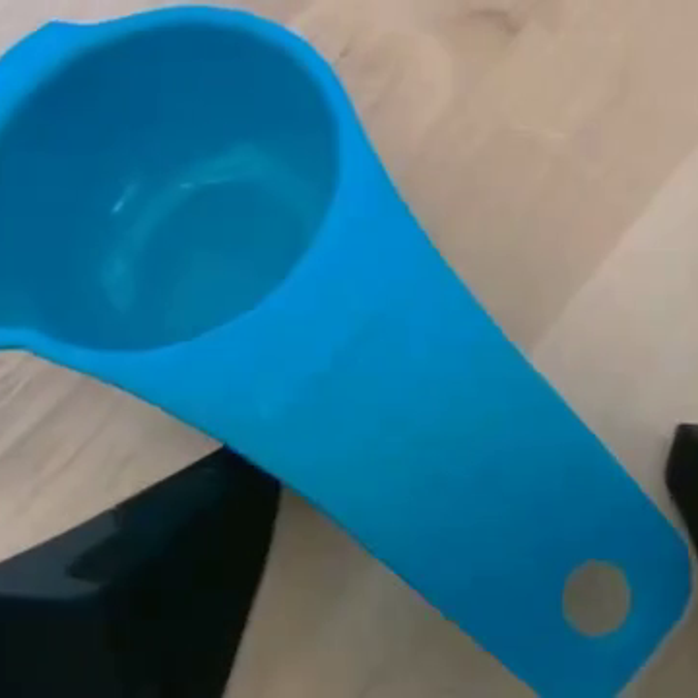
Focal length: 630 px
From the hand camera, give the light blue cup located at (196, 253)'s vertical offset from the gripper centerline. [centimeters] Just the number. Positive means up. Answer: 3.6
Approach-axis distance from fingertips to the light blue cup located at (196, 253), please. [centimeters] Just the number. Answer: 0.7
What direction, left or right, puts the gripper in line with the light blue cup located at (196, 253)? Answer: left
